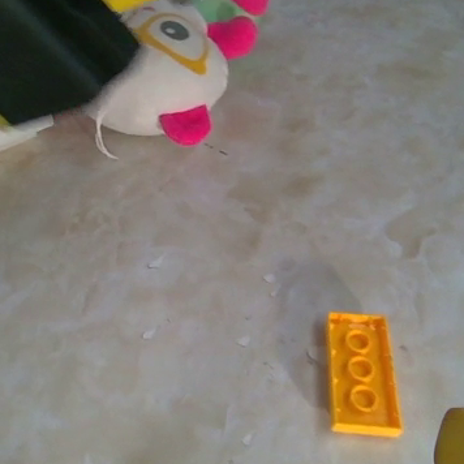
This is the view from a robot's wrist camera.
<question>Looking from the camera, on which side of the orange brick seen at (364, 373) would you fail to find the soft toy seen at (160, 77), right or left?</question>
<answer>Right</answer>
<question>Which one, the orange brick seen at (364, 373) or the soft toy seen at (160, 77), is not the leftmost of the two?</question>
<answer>The orange brick</answer>
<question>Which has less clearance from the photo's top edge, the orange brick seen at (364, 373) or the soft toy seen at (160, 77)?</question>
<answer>The soft toy</answer>
